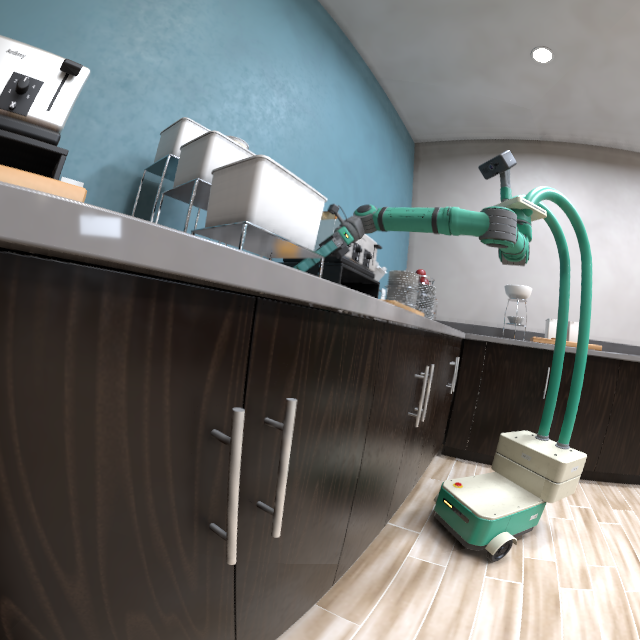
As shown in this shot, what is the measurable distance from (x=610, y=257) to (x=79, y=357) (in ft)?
10.44

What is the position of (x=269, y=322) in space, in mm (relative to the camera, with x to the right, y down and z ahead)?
(-59, 3, 359)

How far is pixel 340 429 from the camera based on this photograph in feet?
1.81

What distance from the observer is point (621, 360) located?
1.34 meters

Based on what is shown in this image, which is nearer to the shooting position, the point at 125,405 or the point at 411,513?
the point at 125,405

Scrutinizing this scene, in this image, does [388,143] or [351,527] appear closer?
[351,527]

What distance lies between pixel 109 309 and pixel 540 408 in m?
2.24

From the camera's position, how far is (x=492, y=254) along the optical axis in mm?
2426

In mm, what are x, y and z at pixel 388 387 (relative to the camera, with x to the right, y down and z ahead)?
(170, 168, 748)

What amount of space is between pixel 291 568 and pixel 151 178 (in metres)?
1.08

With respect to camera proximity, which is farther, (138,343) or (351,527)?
(351,527)

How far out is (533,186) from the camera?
2210mm

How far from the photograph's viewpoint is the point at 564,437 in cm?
106.4

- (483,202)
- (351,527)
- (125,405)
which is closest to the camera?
(125,405)

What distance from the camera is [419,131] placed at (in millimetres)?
2641

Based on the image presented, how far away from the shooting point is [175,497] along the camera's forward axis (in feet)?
0.85

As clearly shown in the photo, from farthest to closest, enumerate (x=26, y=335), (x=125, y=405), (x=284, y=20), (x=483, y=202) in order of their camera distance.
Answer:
(x=483, y=202), (x=284, y=20), (x=125, y=405), (x=26, y=335)

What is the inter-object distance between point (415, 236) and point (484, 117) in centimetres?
137.6

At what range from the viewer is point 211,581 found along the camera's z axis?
297 mm

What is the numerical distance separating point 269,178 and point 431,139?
306.9cm

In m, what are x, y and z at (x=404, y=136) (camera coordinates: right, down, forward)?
(0.824, -1.789, 2.596)

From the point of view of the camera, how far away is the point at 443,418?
1.77 m

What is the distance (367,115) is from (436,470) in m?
2.51
